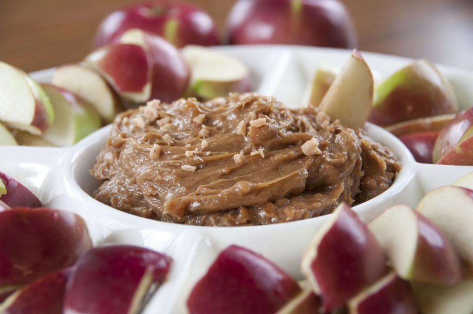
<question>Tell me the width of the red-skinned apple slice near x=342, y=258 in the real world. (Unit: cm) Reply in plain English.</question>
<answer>To grasp the red-skinned apple slice near x=342, y=258, the gripper must open about 3.2 cm.</answer>
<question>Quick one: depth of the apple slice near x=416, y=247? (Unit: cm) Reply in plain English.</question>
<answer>In camera coordinates, the apple slice near x=416, y=247 has a depth of 30.0 cm.</answer>
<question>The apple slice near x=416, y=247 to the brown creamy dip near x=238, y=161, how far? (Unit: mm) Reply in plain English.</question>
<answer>Between the apple slice near x=416, y=247 and the brown creamy dip near x=238, y=161, the distance is 98 mm.</answer>
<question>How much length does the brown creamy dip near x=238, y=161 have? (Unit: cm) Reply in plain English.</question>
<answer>Physically, the brown creamy dip near x=238, y=161 is about 14.2 cm in length.</answer>
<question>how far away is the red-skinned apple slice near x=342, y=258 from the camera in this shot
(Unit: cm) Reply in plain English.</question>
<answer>The distance from the camera to the red-skinned apple slice near x=342, y=258 is 30.0 cm.</answer>
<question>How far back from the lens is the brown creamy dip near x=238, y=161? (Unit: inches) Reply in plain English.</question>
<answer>From the viewpoint of this photo, the brown creamy dip near x=238, y=161 is 14.3 in away.</answer>
